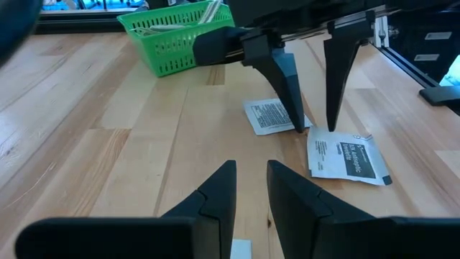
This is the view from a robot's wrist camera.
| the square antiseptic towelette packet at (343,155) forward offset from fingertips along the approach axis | 8 centimeters |
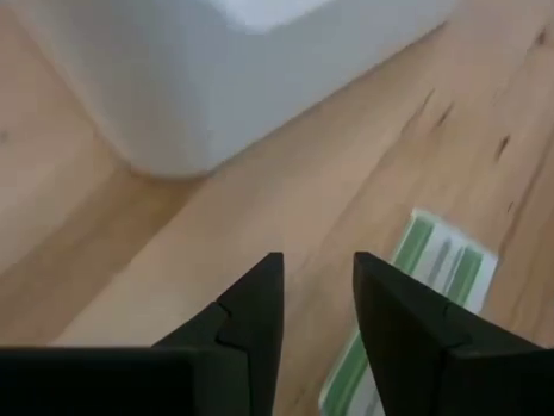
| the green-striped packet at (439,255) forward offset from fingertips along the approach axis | 3 centimeters |
